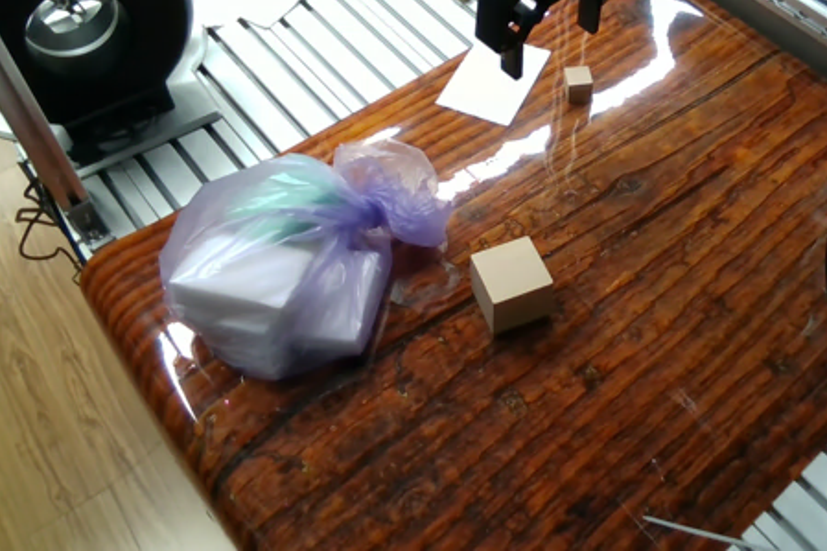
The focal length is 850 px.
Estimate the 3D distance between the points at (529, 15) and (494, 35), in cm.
3.3
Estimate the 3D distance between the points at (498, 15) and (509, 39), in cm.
3.7
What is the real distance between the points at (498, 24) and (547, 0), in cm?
4.7
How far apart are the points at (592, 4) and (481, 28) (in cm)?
11.8
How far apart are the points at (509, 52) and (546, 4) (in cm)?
5.0
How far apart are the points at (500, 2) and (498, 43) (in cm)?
3.7
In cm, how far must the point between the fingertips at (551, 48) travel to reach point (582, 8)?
4.7
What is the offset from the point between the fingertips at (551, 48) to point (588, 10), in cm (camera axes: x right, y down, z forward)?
3.2, -3.4, 0.3
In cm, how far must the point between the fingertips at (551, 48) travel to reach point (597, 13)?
5.0
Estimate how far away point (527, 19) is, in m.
0.670
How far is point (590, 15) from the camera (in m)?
0.748
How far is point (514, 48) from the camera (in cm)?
69.5
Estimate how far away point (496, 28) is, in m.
0.656
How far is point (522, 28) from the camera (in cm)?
67.6
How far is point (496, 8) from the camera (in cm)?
64.5
